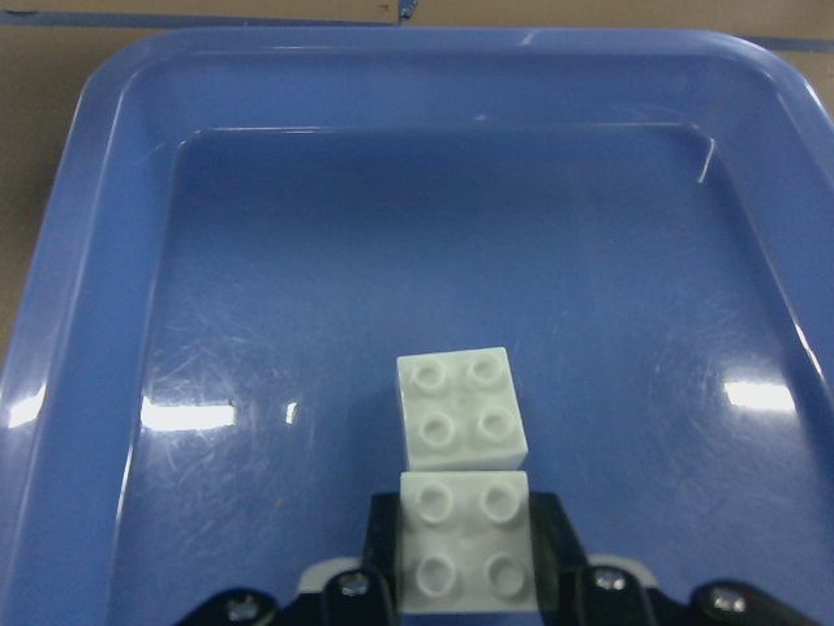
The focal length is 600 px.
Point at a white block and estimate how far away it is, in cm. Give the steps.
Position in the image: (461, 417)
Endpoints: (403, 417), (517, 407)
Span in the image = √((517 - 403)² + (417 - 407)²) = 114 px
Physical span ≈ 3.1 cm
Distance from the camera = focal length · physical span / span in the image = 600 · 3.1 / 114 = 16.3 cm
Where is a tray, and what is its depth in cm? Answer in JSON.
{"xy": [291, 209], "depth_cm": 22.2}
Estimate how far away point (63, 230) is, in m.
0.177
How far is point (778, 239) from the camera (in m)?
0.219
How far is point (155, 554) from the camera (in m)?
0.160
